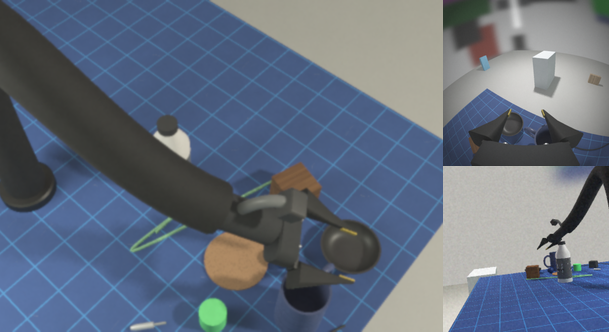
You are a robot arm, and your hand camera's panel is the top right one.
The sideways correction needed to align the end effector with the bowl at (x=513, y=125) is forty-five millimetres to the left.
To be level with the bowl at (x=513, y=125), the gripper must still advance seventy-four millimetres.
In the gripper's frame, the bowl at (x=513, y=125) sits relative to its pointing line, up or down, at ninety-nine millimetres down.
